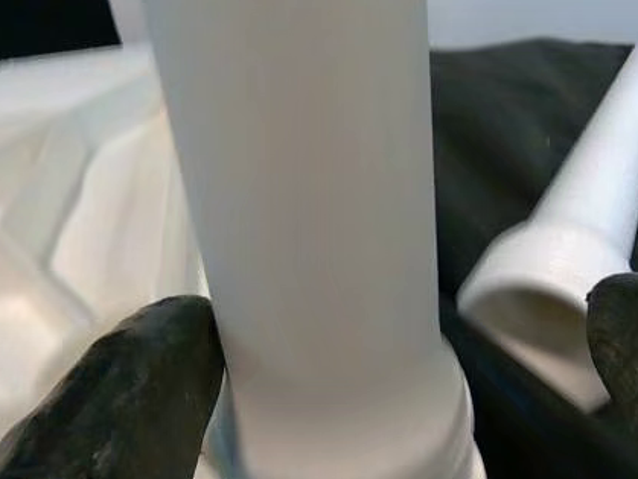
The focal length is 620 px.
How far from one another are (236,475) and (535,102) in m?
0.388

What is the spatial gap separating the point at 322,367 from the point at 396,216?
2.4 cm

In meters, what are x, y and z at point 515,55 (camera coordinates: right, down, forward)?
(0.163, -0.152, 0.499)

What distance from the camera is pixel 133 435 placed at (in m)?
0.068

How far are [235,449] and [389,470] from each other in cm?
2.6

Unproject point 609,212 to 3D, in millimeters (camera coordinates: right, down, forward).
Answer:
(113, -11, 233)

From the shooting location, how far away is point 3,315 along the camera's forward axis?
0.254 m

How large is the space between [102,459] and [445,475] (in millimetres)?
59

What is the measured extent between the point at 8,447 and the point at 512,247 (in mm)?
170

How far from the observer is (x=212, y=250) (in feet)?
0.281

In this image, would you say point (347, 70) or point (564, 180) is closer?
point (347, 70)

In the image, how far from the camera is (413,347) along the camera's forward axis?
92mm

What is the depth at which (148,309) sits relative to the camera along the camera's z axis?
0.090 meters

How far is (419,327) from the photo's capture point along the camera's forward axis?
0.092 meters

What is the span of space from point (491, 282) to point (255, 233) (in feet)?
0.428

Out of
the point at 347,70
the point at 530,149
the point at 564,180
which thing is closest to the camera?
the point at 347,70

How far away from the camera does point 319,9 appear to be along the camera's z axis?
67 millimetres

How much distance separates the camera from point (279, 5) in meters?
0.066

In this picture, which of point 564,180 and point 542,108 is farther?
point 542,108

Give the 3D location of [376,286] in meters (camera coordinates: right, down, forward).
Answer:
(0.008, 0.006, 0.083)

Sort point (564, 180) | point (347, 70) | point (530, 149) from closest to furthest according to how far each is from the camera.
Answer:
point (347, 70)
point (564, 180)
point (530, 149)

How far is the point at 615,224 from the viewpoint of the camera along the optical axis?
0.743 ft

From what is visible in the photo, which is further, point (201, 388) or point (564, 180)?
point (564, 180)
